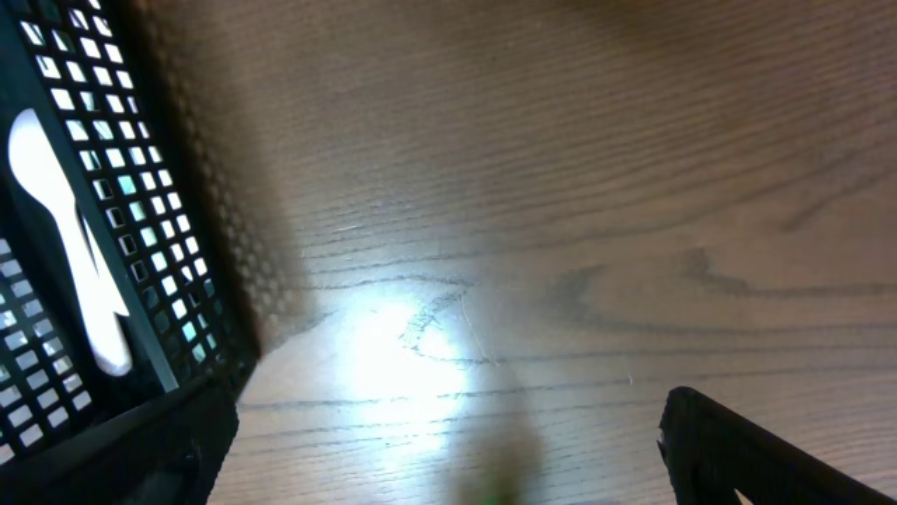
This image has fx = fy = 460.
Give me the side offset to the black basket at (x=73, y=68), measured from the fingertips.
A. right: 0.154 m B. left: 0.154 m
B
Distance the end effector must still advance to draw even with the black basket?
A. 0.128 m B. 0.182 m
A
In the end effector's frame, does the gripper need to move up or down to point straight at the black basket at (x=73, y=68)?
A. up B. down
A
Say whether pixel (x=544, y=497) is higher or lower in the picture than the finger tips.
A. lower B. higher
A
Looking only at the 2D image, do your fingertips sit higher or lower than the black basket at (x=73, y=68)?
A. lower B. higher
A
